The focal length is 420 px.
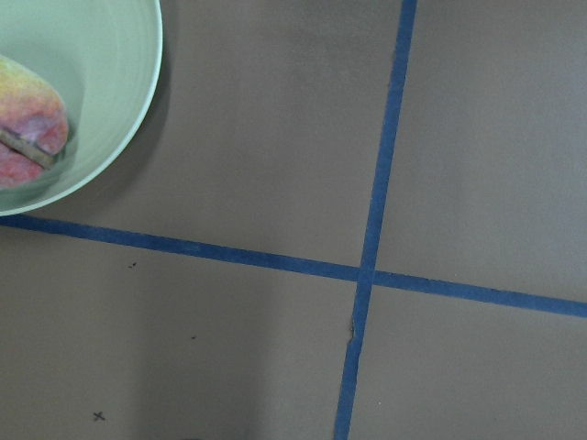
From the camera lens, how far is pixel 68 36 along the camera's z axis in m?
0.29

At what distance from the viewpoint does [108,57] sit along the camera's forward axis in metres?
0.28

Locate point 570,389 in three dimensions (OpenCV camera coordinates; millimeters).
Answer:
(188, 117, 288)

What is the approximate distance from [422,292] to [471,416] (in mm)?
91

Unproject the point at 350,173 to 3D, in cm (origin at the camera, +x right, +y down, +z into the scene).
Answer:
(3.9, -3.1, 29.1)

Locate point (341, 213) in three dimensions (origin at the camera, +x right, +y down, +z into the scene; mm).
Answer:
(32, -4, 291)

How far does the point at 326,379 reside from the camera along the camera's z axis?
0.29 m

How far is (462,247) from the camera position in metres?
0.29

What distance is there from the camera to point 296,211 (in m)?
0.29

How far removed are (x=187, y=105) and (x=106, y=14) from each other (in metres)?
0.08

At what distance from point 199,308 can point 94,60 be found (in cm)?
18.3

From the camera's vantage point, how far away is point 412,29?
0.955 ft

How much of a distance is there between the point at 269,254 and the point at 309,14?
168 millimetres

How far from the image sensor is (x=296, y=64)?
0.29 metres

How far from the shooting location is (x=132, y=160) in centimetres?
29.3

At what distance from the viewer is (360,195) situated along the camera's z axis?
0.29 metres

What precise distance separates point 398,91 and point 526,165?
0.10 metres

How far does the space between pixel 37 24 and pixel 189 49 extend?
106 mm
